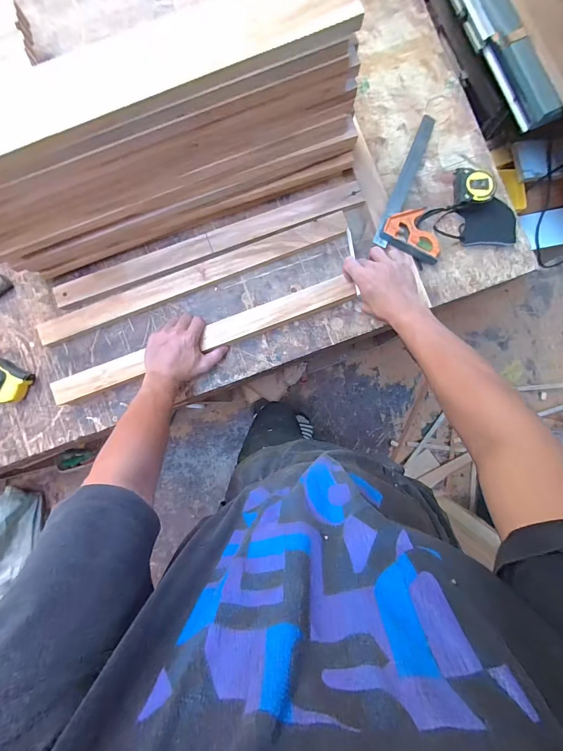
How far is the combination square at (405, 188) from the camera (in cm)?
59.9
